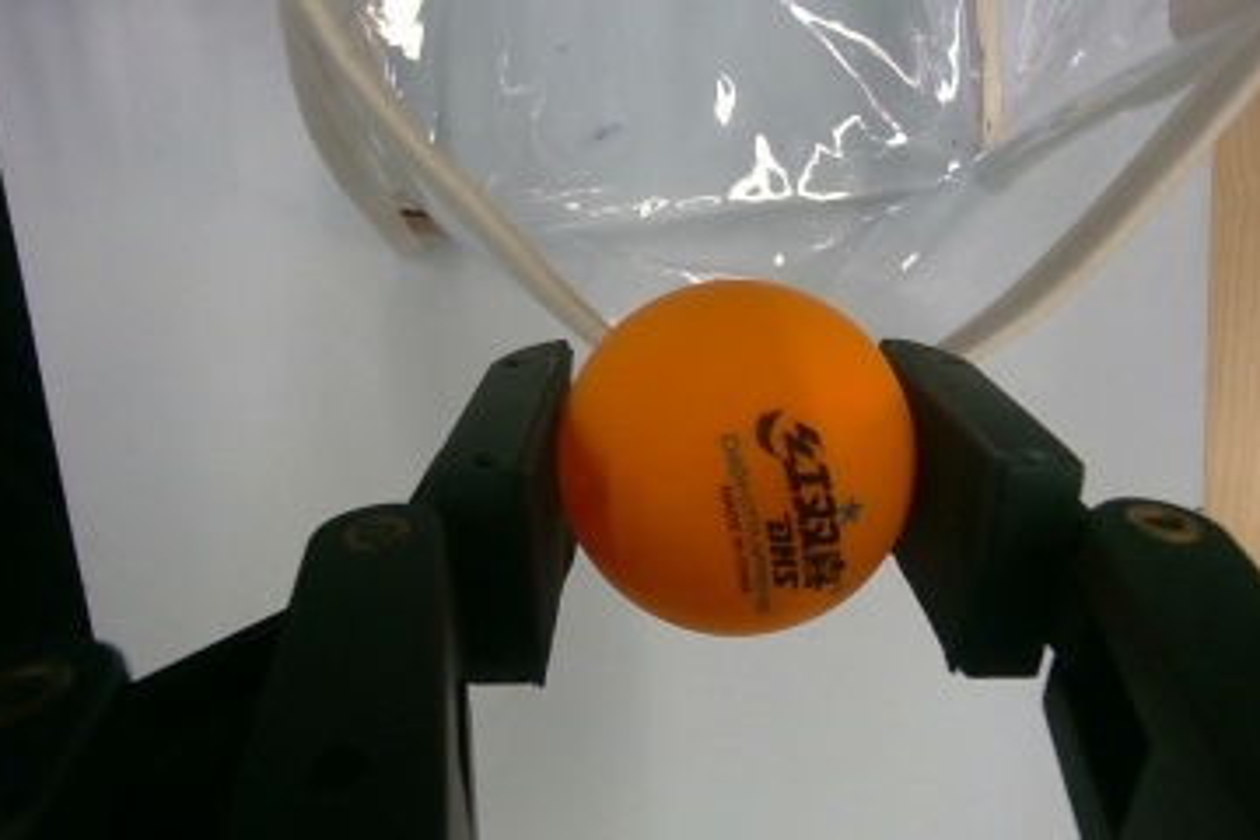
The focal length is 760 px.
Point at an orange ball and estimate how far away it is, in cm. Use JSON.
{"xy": [736, 435], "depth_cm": 8.1}
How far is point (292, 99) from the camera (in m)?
0.308
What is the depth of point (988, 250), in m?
0.314
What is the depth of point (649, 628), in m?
0.339
